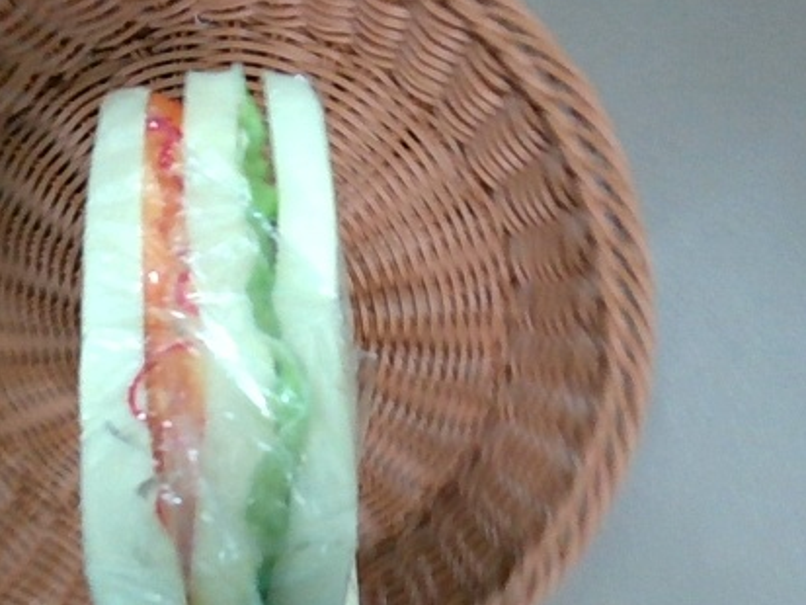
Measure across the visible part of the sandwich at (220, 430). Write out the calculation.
Real span ≈ 3.8 cm
Edge pixels: (81, 433), (354, 428)
Span in pixels = √((354 - 81)² + (433 - 428)²) = 273 px
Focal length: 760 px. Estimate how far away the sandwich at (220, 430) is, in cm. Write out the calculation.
Depth = focal length · real span / span in pixels = 760 · 3.8 / 273 = 10.6 cm
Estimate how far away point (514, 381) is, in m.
0.287
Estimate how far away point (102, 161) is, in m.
0.114
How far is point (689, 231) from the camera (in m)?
0.288
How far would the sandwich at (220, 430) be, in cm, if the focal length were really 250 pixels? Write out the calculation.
Depth = focal length · real span / span in pixels = 250 · 3.8 / 273 = 3.5 cm
